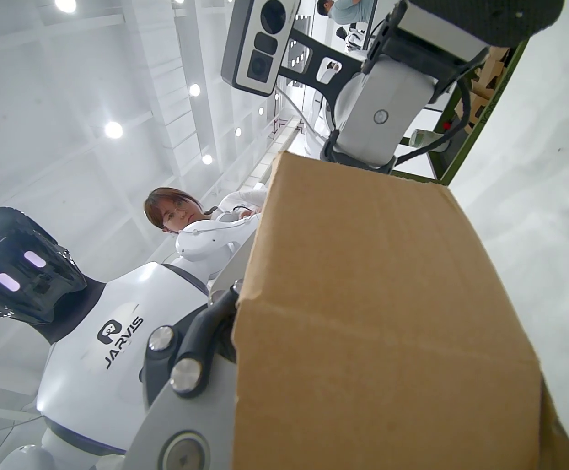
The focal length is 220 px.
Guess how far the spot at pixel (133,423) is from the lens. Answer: 0.275 metres
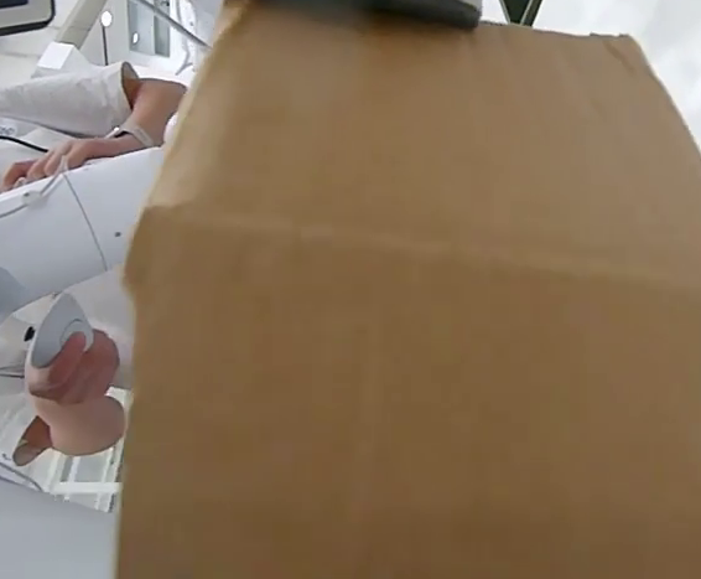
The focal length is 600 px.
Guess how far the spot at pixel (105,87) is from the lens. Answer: 0.782 metres
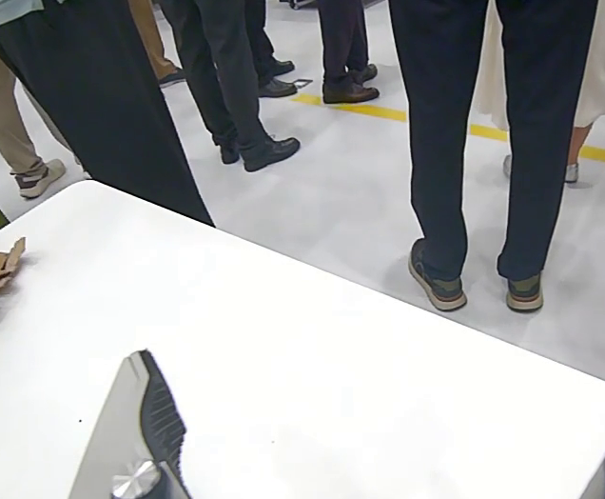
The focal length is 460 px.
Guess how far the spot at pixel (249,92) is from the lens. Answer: 1.732 metres
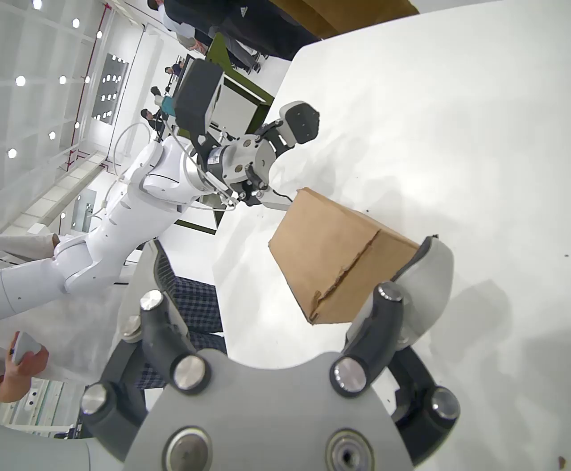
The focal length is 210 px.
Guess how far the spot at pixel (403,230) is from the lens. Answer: 0.188 metres
